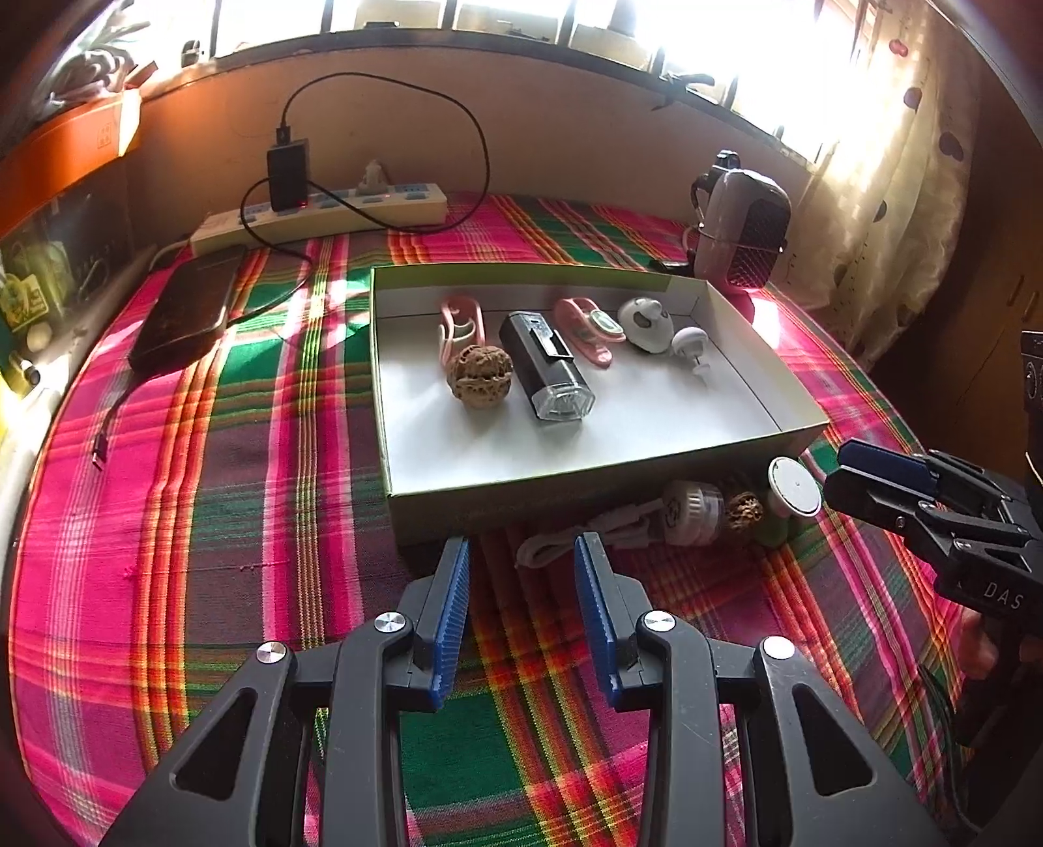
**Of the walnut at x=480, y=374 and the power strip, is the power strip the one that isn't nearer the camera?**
yes

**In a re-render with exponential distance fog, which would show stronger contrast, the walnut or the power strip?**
the walnut

